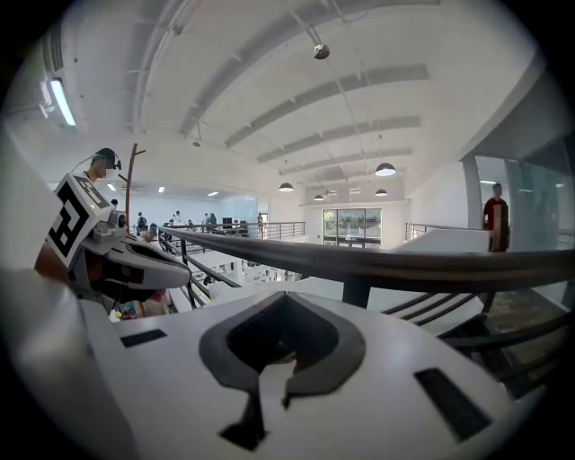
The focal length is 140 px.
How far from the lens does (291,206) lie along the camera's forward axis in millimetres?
6537

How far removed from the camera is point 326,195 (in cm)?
633.4

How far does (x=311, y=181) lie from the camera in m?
6.345

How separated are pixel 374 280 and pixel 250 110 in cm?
392.9

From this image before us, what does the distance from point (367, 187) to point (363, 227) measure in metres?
1.829

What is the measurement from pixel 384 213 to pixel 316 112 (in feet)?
15.526

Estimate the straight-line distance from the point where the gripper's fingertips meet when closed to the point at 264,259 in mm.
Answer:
320

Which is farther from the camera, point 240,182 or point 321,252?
point 240,182

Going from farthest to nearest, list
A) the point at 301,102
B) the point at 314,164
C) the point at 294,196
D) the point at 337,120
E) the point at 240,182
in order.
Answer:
the point at 294,196 > the point at 314,164 > the point at 240,182 > the point at 337,120 > the point at 301,102

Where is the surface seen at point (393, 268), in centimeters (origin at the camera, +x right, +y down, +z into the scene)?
(20.2, 8.2, 21.4)

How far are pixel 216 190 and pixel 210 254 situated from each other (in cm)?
220.9

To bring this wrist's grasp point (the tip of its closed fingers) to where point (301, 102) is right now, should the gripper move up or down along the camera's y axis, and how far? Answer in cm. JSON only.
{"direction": "up", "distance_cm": 278.8}

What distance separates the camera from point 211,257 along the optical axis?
4084mm

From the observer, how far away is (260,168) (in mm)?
5229

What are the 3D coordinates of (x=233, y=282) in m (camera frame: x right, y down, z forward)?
(-0.271, 0.276, 0.592)

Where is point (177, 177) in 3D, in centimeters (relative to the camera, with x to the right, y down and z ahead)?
(-318.6, -137.5, 305.2)

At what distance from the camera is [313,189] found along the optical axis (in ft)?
22.177

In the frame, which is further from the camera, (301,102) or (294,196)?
(294,196)

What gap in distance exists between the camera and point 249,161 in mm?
4799

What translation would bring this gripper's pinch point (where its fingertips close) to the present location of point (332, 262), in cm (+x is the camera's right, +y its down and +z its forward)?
(10.5, 3.1, 18.2)

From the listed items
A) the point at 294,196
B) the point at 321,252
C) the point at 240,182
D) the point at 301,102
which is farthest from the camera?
the point at 294,196

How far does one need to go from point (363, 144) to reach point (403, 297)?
4.283 metres

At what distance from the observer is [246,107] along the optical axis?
8.146ft

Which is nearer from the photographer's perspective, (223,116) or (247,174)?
(223,116)

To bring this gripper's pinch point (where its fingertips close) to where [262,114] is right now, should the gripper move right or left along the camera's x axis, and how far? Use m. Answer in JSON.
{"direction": "left", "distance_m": 0.668}

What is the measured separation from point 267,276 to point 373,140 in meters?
6.752

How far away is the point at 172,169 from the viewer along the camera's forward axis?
2.908 m
